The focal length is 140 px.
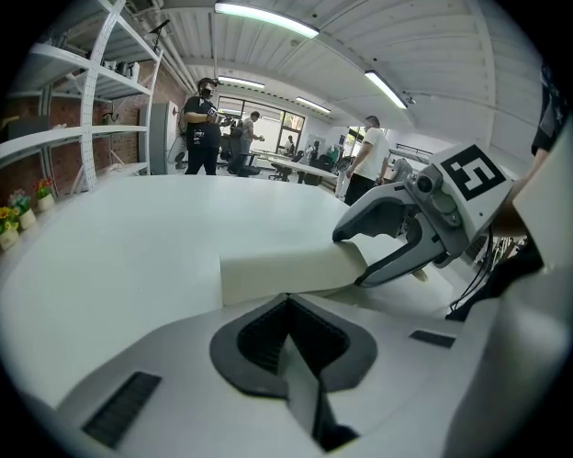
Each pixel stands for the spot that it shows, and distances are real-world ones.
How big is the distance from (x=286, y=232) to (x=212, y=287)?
0.487 feet

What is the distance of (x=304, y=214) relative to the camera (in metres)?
0.324

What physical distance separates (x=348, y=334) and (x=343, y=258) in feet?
0.324

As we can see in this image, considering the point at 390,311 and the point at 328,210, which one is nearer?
the point at 390,311

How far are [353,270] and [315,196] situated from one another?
1.191 ft

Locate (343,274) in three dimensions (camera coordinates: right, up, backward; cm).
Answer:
(6.2, -5.0, -14.0)

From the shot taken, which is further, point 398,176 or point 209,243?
point 398,176

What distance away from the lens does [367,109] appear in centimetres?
283.7

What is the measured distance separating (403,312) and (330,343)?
0.148 metres

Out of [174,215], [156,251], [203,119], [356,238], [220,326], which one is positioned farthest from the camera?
[203,119]

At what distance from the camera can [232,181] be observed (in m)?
0.421

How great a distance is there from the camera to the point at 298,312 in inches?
3.50

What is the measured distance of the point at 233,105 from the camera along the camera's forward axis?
3.812m

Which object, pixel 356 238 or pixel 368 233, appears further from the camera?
pixel 356 238

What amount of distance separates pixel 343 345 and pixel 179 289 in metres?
0.145

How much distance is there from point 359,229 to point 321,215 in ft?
0.574

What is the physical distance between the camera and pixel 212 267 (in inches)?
5.64

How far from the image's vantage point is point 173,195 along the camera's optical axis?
259 millimetres

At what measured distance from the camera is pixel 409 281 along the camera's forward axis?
0.188 m

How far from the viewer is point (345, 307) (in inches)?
3.06

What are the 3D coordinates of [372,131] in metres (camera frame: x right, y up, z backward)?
(0.969, 1.096, -1.222)

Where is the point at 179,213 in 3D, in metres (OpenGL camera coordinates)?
(-0.193, 0.028, -0.213)

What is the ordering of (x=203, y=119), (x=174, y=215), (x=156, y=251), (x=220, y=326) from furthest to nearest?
(x=203, y=119)
(x=174, y=215)
(x=156, y=251)
(x=220, y=326)
